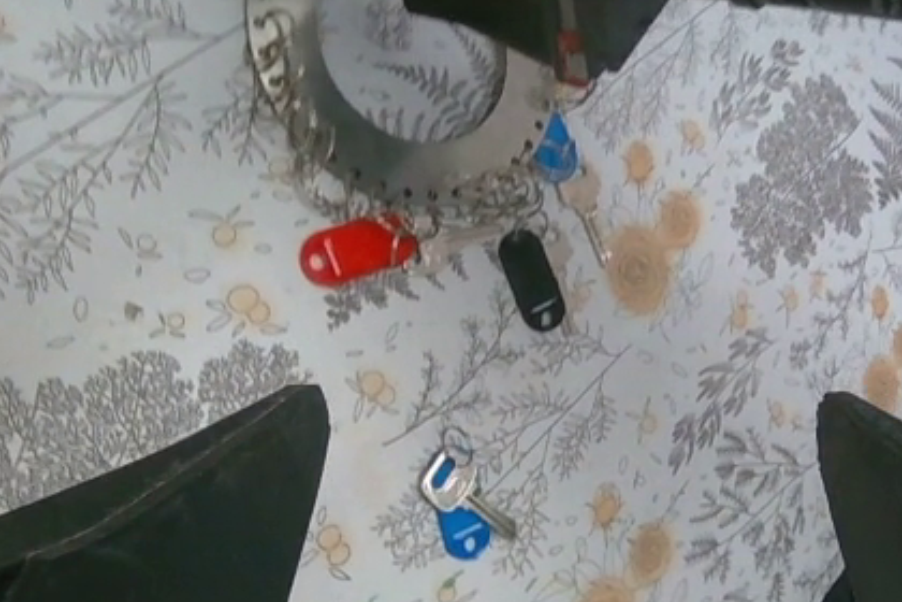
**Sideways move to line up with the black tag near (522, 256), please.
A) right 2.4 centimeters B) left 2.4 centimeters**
B) left 2.4 centimeters

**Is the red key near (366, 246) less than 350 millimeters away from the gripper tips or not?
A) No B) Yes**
B) Yes

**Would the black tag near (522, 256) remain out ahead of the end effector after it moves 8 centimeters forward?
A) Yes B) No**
A) Yes

